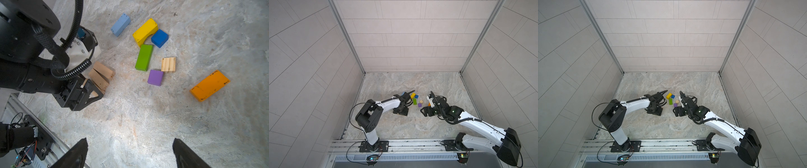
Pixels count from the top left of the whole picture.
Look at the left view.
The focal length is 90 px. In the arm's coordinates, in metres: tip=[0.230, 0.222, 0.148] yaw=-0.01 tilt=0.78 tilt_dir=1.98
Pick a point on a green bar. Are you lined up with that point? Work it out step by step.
Green bar: pixel (144, 57)
Spot straight below the gripper: (151, 127)
Offset right in the image ≈ -0.005 m
Offset up in the image ≈ 0.157 m
Image right, in the arm's axes = (cos(yaw), sin(yaw)) = (cos(-0.01), sin(-0.01)) = (1.000, -0.010)
Image up, in the arm's axes = (-sin(yaw), cos(yaw)) = (0.010, 1.000)
Move = offset right × image right + offset up × image up = -0.005 × (1.000, -0.010) + 0.157 × (0.010, 1.000) = (-0.003, 0.157) m
Goal = tip + move = (0.230, 0.222) + (-0.003, 0.157) = (0.227, 0.379) m
Distance to move = √((-0.003)² + 0.157²) = 0.157 m
Lined up (within 0.02 m)? 0.157 ≥ 0.02, so no
